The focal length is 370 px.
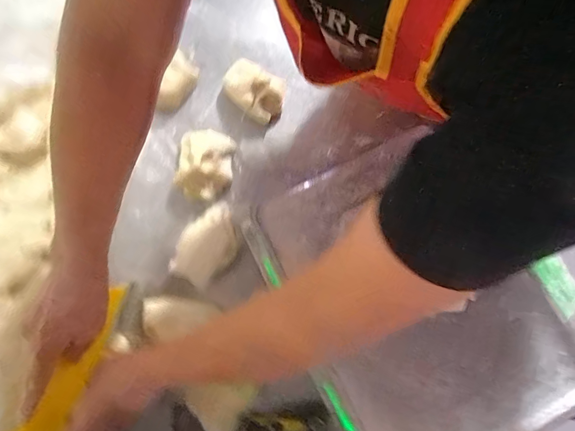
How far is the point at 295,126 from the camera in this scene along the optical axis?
55.3cm

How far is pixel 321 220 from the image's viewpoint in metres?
0.419

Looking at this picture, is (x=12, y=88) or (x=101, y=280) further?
(x=12, y=88)

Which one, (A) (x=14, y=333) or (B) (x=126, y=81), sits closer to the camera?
(B) (x=126, y=81)

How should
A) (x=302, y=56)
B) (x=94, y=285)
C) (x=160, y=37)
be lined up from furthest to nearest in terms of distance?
(x=94, y=285) → (x=160, y=37) → (x=302, y=56)

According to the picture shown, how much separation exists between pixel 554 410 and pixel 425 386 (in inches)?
4.89

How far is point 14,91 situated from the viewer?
18.85 inches

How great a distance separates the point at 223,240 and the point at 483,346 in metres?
0.328

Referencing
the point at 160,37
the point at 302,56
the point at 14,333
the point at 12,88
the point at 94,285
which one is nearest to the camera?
the point at 302,56

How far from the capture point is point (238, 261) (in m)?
0.496

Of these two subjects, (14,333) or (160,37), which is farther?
(14,333)

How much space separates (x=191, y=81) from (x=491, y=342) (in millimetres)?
532

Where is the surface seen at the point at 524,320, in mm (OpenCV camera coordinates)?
(249, 111, 386)

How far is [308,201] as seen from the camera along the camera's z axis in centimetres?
42.6

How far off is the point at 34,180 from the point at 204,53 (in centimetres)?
30.2

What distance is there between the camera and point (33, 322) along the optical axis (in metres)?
0.334

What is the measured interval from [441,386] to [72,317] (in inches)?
14.68

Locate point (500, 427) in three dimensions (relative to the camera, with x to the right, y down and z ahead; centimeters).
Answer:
(21.0, 21.0, 36.3)

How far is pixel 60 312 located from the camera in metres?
0.340

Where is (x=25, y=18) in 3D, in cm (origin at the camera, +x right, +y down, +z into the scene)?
(-36.5, -27.6, 51.4)

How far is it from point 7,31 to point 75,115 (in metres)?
0.297

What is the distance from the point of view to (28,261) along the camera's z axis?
1.403 ft

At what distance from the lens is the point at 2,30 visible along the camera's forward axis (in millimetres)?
483
